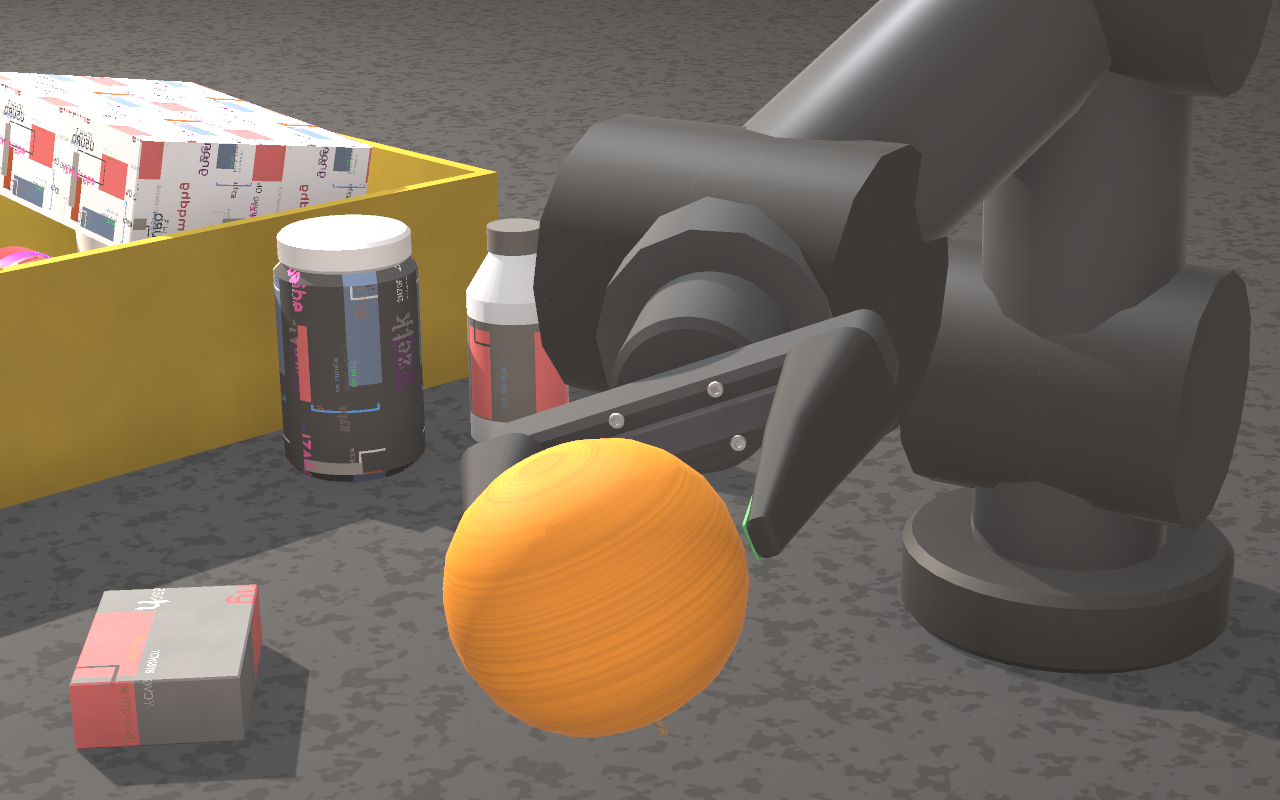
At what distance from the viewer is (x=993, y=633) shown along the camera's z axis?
34.22 inches

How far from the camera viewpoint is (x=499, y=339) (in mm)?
1106

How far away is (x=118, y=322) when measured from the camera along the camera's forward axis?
107.0cm

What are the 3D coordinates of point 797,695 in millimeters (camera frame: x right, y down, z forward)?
(64, 120, 849)

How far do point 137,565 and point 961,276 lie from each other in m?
0.406

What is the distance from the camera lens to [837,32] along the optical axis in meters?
2.466

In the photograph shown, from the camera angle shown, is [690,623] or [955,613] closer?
[690,623]

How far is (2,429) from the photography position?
1.039 meters

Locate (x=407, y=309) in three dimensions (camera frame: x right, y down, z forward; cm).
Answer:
(-11.9, -4.6, 106.5)

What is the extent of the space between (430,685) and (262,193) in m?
0.389

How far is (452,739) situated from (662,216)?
226 mm

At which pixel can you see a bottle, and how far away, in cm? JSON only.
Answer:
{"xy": [508, 333], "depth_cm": 110.4}

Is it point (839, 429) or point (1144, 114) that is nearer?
point (839, 429)

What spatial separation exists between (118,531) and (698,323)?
0.454m

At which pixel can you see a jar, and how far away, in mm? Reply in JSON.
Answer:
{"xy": [349, 347], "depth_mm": 1051}

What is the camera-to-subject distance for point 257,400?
44.95 inches

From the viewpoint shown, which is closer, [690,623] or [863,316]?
[690,623]

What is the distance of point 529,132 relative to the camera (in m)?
1.925

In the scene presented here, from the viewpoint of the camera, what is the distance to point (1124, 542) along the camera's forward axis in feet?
2.878
